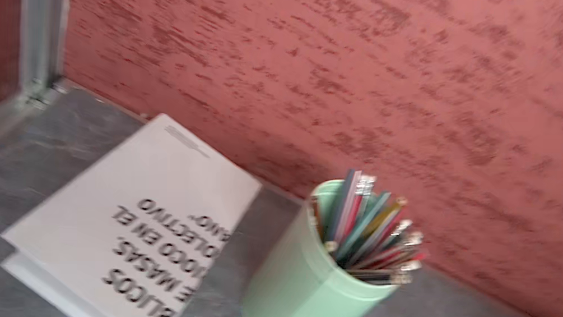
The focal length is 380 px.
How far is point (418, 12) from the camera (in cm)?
40.8
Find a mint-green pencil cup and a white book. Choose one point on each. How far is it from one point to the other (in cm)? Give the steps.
Mint-green pencil cup: pixel (308, 306), depth ≈ 32.7 cm
White book: pixel (133, 238), depth ≈ 36.0 cm
Difference across the image ≈ 17.1 cm
Depth difference = 36.0 - 32.7 = 3.3 cm
Straight-line distance = sqrt(difference across the image^2 + depth difference^2) = sqrt(17.1^2 + 3.3^2) = 17.4 cm
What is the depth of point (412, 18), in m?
0.413
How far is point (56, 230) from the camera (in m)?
0.332
